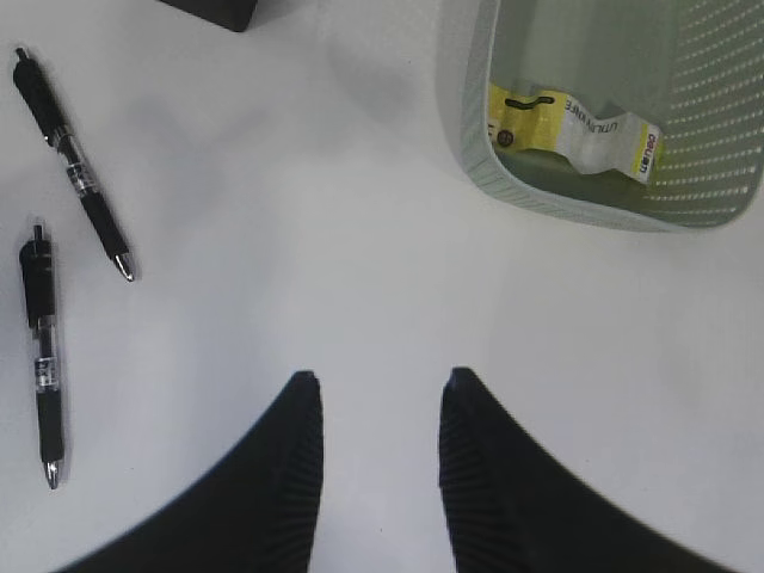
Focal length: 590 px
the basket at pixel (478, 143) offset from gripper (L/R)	5 centimetres to the right.
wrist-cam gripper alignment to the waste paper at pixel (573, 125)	12 centimetres to the right, 0 centimetres up.
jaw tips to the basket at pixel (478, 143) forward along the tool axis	20 centimetres.
